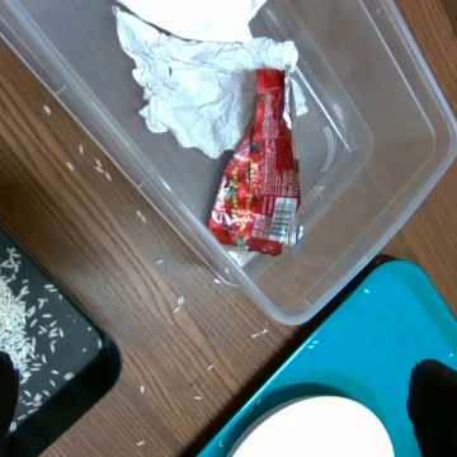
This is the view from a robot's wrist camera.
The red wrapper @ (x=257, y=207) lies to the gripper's right.
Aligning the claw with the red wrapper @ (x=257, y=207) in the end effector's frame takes 3.3 centimetres to the right and 5.1 centimetres down.
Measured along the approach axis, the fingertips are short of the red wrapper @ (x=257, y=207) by 21.9 centimetres.
